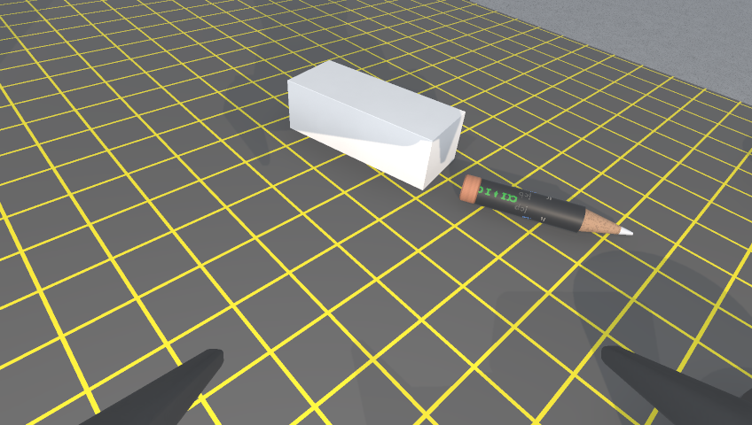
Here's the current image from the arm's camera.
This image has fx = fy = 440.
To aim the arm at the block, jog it 1.1cm to the left and 9.3cm up.
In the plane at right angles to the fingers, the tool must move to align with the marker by 9.6cm to the right and 3.4cm up.
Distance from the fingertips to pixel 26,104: 40.0cm.
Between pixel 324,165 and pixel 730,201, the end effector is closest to pixel 324,165.
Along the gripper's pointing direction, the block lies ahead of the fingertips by 19.1cm.
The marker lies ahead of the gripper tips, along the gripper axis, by 17.0cm.
